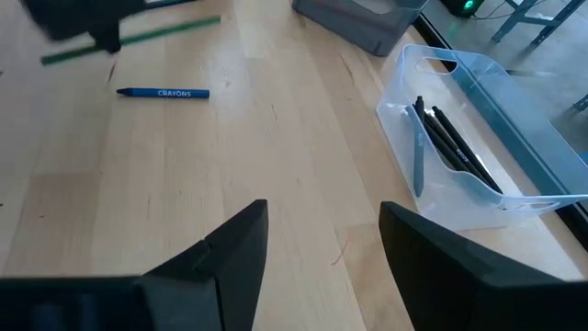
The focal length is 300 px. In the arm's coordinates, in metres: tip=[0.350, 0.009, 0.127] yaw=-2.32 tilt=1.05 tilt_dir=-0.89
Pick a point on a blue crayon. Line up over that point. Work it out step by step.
Blue crayon: at (163, 93)
Spot straight below the gripper: (263, 306)
Error right in the image: about -0.118 m
Error up in the image: about 0.192 m
Image right, in the arm's axes = (cos(yaw), sin(yaw)) = (cos(-2.32), sin(-2.32)) = (-0.681, -0.732)
Image up, in the arm's axes = (-sin(yaw), cos(yaw)) = (0.732, -0.681)
Move = error right * image right + error up * image up = -0.118 * (-0.681, -0.732) + 0.192 * (0.732, -0.681) = (0.221, -0.044) m
Target = tip + move = (0.350, 0.009) + (0.221, -0.044) = (0.571, -0.035) m
Length of the move = sqrt(0.221^2 + (-0.044)^2) = 0.225 m
Lined up to begin with (within 0.02 m)? 0.225 >= 0.02, so no
